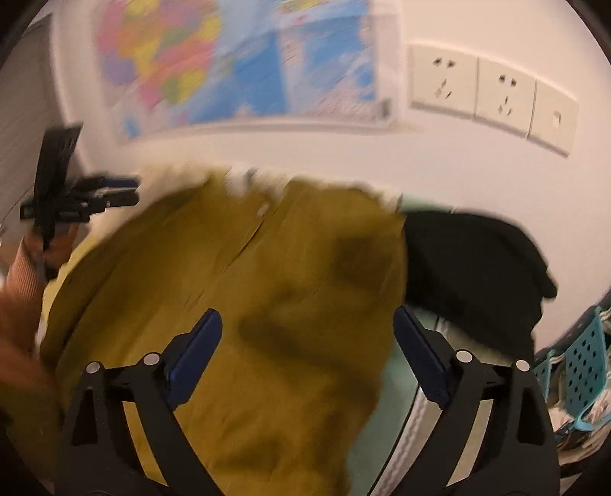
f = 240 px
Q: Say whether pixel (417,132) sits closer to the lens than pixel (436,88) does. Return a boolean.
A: false
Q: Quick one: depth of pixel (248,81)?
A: approx. 31.4 centimetres
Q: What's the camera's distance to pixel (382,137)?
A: approx. 30.1 centimetres
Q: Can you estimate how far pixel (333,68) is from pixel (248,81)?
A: approx. 15.0 centimetres
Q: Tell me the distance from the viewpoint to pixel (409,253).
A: approx. 23.7 centimetres
